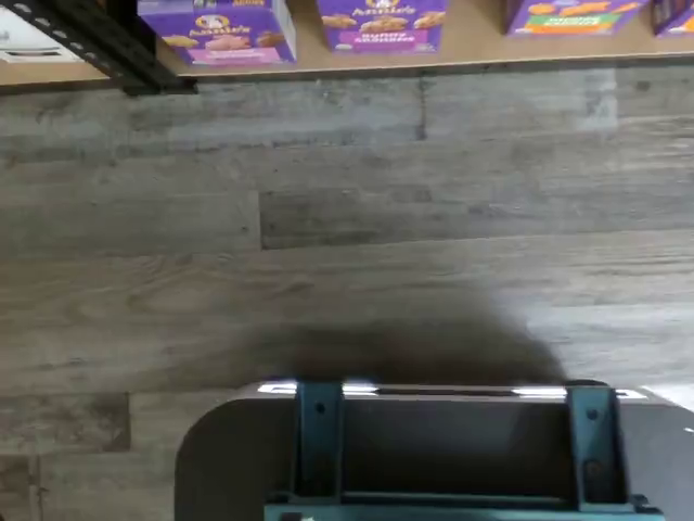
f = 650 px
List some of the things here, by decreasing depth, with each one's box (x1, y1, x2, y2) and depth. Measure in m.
white box: [0, 7, 82, 63]; 0.793 m
purple snack box: [318, 0, 447, 54]; 0.756 m
purple snack box: [138, 0, 296, 66]; 0.721 m

